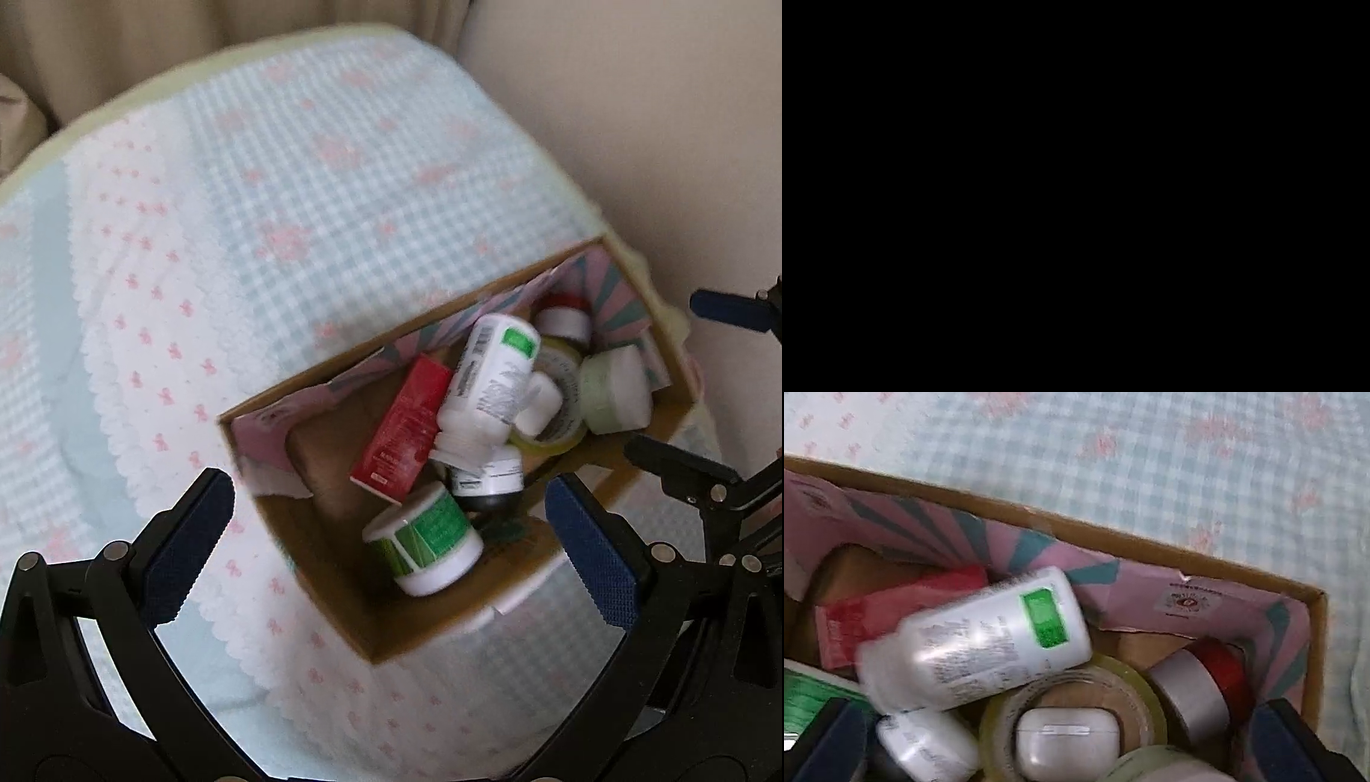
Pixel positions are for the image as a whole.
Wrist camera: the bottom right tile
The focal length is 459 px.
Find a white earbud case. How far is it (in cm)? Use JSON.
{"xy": [1069, 743], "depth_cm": 22.1}
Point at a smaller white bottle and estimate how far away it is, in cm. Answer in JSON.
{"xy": [927, 750], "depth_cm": 19.7}
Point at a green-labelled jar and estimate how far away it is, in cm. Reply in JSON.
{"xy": [793, 706], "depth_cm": 19.0}
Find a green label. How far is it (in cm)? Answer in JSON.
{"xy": [1045, 619], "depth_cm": 18.9}
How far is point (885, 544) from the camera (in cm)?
26.0
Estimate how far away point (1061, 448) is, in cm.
31.4
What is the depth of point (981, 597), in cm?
19.6
